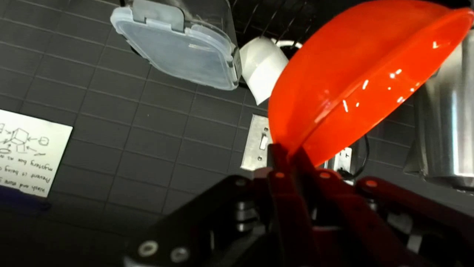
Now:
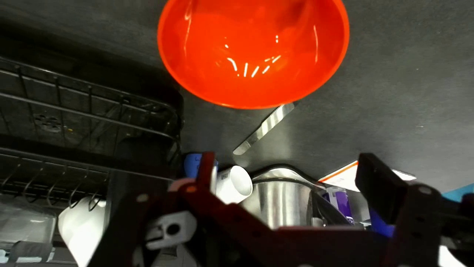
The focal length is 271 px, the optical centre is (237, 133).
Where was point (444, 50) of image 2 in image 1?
out of view
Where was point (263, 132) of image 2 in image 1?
out of view
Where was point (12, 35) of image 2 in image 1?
out of view
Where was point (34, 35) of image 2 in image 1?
out of view
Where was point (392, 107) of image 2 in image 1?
out of view
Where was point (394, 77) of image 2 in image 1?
out of view
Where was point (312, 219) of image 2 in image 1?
out of view
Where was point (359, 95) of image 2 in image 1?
out of view
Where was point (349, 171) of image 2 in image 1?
out of view
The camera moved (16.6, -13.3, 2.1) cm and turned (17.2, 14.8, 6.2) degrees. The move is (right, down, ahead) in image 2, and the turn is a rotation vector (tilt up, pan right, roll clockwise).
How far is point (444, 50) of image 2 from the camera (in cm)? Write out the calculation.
In image 1: out of view, so can't triangulate
Depth ≈ 26.4 cm
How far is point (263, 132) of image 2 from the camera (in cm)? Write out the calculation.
In image 1: out of view, so can't triangulate
Depth ≈ 37.0 cm
